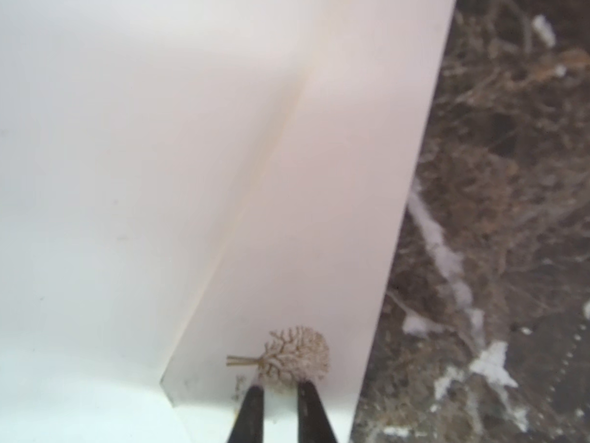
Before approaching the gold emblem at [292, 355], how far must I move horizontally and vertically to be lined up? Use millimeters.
5 millimetres to the right and 7 millimetres up
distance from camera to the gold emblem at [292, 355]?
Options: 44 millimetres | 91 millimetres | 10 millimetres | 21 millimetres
91 millimetres
